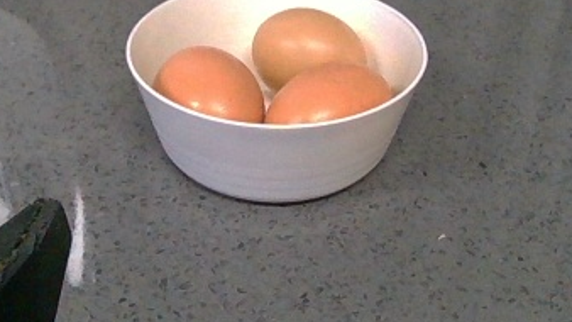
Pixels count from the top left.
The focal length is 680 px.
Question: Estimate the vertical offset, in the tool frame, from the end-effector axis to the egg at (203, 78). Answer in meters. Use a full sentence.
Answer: For the arm to point straight at the egg at (203, 78), its up/down shift in gripper coordinates is 0.061 m down.

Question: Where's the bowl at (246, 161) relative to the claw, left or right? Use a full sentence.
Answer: With the gripper as reference, the bowl at (246, 161) sits to the left.

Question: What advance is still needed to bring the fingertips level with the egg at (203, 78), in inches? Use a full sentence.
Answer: The along-axis distance from the fingertips to the egg at (203, 78) works out to 5.7 in.

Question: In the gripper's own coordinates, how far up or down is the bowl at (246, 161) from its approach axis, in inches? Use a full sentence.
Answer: In the end effector's frame, the vertical correction needed to align with the bowl at (246, 161) is 3.0 in down.

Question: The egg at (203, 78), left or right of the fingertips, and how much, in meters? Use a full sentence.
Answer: In the left-right direction, the egg at (203, 78) is displaced from the claw by 0.036 m left.

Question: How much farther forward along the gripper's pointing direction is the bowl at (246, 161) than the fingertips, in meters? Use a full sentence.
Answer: The gripper's remaining advance to be level with the bowl at (246, 161) is 0.112 m.

